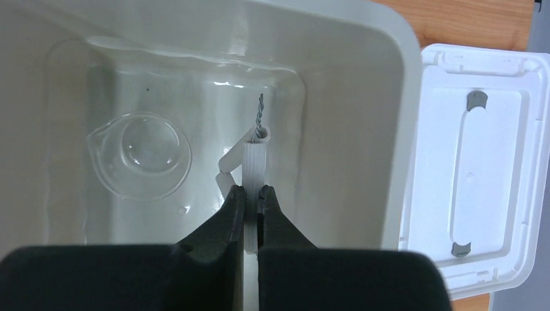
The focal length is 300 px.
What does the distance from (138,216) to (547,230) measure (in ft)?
1.662

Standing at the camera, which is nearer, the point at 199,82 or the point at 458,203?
the point at 199,82

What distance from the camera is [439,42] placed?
326 millimetres

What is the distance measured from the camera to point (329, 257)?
3.3cm

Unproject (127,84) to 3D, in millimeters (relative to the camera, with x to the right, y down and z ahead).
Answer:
(-118, -57, 236)

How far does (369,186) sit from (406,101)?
51 mm

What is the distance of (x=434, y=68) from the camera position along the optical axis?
32.1cm

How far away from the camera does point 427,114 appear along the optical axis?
1.083 feet

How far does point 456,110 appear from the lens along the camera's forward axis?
0.343m

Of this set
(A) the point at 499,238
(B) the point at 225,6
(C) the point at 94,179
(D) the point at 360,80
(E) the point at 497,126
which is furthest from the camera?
(A) the point at 499,238

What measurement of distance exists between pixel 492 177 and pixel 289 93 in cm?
29.3

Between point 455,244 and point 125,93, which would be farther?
point 455,244

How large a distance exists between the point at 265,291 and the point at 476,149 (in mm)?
410

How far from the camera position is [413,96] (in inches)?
5.94

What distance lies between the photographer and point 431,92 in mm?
327

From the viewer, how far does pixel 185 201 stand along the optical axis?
26.6 centimetres

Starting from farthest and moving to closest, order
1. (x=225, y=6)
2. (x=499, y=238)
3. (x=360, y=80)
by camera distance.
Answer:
(x=499, y=238) → (x=360, y=80) → (x=225, y=6)

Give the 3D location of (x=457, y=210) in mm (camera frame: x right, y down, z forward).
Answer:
(221, 66, 367)

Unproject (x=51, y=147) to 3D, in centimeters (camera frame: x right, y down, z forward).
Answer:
(-14.2, -0.5, 18.6)

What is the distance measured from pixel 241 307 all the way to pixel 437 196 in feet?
1.132

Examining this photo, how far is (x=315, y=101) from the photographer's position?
0.762 feet

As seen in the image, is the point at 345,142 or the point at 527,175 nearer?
the point at 345,142

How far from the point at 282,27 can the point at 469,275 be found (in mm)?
403
